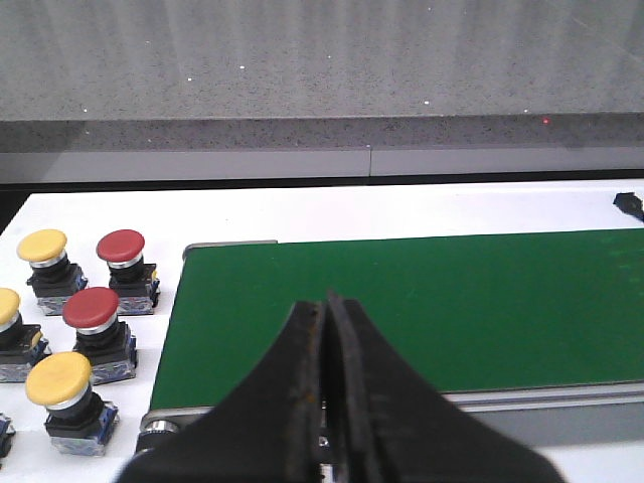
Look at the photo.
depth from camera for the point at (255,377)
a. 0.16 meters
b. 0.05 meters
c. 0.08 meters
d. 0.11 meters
c

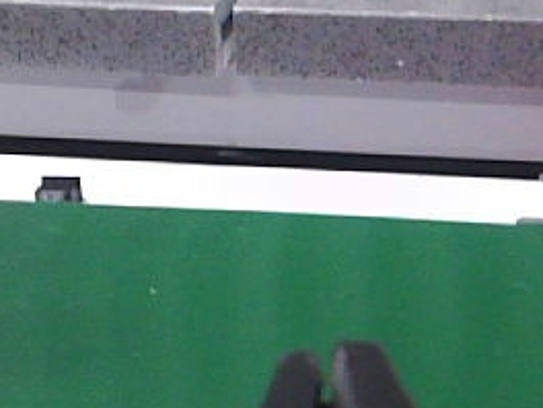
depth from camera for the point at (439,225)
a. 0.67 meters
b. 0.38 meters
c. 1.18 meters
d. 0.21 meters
b

